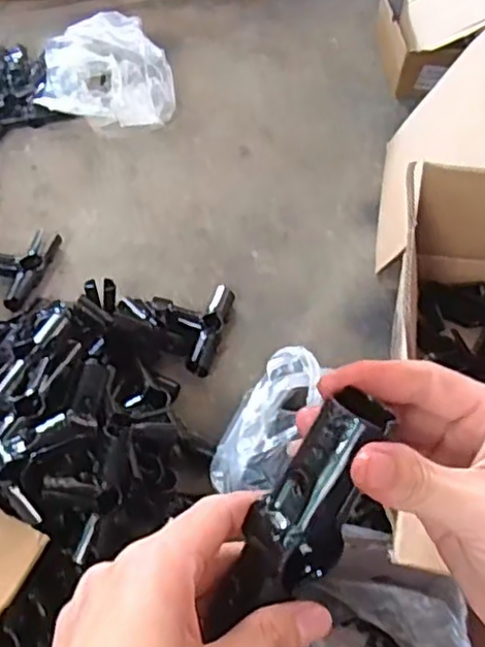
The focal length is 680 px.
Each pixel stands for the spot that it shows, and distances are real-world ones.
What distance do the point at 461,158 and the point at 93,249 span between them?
0.531 meters

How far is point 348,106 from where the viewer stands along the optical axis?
4.232 ft

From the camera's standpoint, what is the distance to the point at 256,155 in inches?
45.97

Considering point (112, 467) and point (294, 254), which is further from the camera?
point (294, 254)

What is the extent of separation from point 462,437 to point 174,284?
72.1cm

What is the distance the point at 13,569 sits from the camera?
620 mm

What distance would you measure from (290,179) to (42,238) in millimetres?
419

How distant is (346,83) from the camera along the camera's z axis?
133.4 centimetres

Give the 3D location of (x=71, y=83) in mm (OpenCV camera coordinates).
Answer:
(-292, -411, 1148)

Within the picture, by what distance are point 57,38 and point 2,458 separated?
0.843 metres

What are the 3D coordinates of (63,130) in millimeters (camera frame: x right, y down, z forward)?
(-308, -332, 1156)

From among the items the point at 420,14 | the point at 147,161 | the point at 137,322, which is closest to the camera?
the point at 137,322

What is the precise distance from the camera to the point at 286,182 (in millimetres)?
1133

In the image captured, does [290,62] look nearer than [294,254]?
No

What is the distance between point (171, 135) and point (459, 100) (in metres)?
0.479

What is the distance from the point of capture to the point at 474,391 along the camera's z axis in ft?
0.974

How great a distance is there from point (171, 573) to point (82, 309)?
25.97 inches

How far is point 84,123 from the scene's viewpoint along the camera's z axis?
1166mm

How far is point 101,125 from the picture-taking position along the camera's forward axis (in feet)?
3.821

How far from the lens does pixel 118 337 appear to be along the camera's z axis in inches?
32.68

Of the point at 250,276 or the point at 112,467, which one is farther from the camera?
the point at 250,276

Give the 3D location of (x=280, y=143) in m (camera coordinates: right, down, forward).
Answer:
(0.066, -0.317, 1.196)

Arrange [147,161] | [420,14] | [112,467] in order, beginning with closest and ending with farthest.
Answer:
[112,467]
[147,161]
[420,14]
